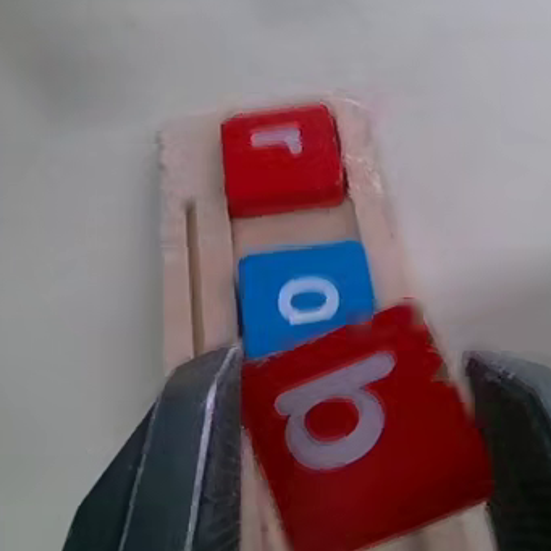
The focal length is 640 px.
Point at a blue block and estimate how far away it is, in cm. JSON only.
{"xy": [302, 293], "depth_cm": 14.8}
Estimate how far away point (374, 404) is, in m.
0.09
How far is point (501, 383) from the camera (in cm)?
8.3
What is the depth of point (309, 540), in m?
0.09
